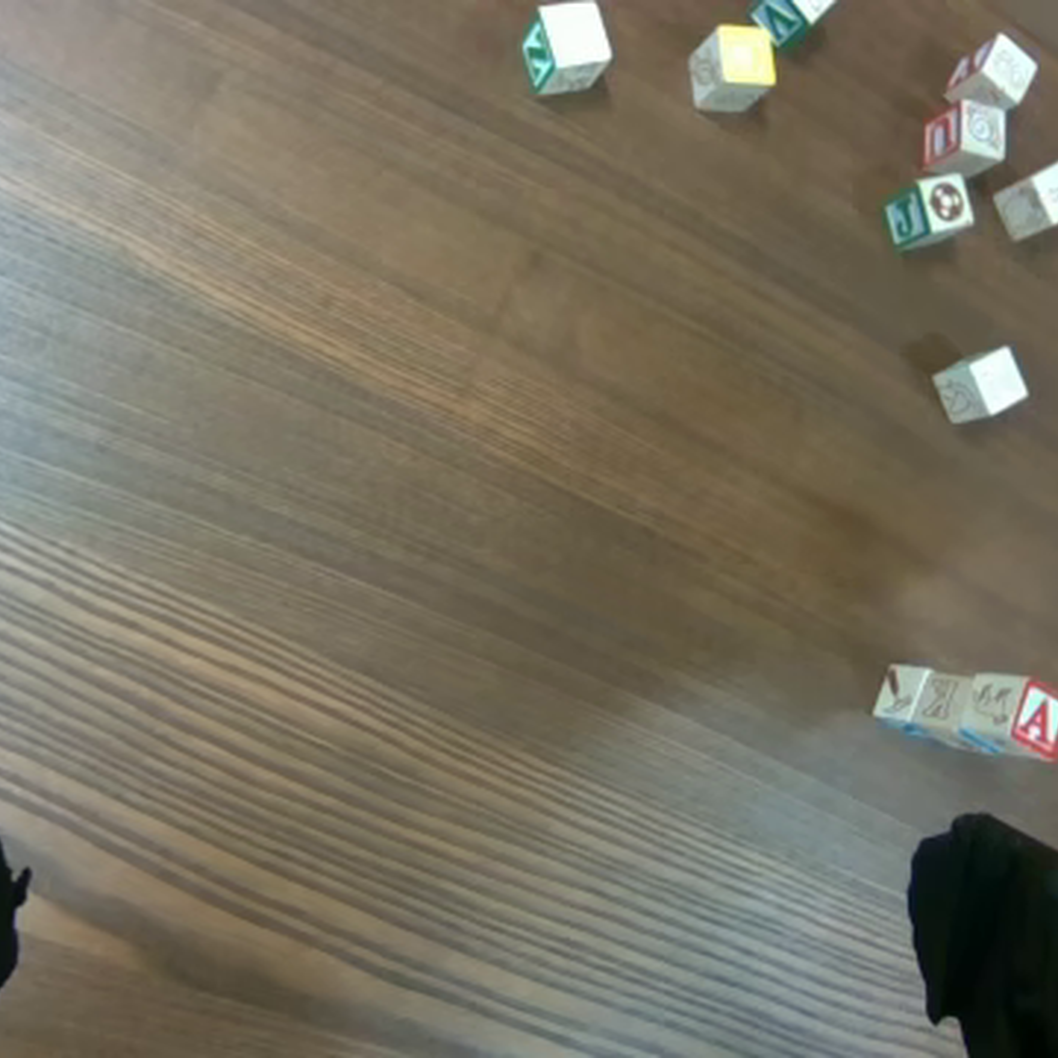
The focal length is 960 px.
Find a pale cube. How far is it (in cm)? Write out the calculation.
Pixel: (565, 45)
Opposite edges: (523, 53), (608, 42)
Size in pixels = √((608 − 523)² + (53 − 42)²) = 86 px
Physical size ≈ 4.1 cm
Depth = focal length × physical size ÷ size in pixels = 960 × 4.1 ÷ 86 = 45.8 cm
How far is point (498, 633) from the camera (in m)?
0.45
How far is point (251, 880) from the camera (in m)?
0.41
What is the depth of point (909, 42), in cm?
55.0
